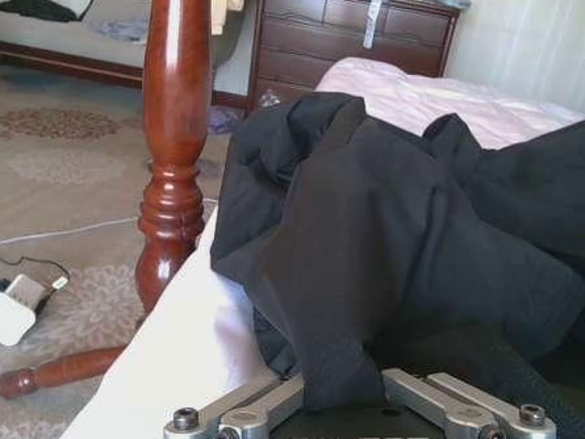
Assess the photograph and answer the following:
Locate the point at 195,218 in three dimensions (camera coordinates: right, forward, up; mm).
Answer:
(-155, 839, 0)

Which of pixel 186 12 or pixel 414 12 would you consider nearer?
pixel 186 12

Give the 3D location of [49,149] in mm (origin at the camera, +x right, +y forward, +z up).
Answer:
(-1097, 2398, 316)

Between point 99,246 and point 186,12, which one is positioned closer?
point 186,12

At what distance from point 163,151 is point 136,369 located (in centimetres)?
54.9

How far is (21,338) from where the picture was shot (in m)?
1.199

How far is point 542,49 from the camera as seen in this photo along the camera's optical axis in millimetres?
3453

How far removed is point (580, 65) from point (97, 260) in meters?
3.359

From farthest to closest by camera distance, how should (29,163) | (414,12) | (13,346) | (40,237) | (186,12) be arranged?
(414,12)
(29,163)
(40,237)
(13,346)
(186,12)

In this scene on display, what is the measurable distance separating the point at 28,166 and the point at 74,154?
0.253 metres

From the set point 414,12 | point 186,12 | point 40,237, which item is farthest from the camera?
point 414,12

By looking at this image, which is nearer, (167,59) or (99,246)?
(167,59)

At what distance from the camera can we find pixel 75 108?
310.1cm

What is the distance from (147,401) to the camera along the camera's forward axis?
0.249 metres

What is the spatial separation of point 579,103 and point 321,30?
1872 millimetres

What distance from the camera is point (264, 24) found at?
318.3 centimetres

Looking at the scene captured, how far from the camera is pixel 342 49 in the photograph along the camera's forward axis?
316.2cm

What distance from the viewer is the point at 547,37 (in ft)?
11.229

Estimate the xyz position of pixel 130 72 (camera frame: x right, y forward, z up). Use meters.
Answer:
(-0.948, 3.129, 0.861)

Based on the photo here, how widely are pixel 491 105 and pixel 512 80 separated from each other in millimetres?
2504

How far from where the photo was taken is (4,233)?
1640 mm

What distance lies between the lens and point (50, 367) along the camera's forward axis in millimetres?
1009

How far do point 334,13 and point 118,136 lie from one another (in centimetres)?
143.2
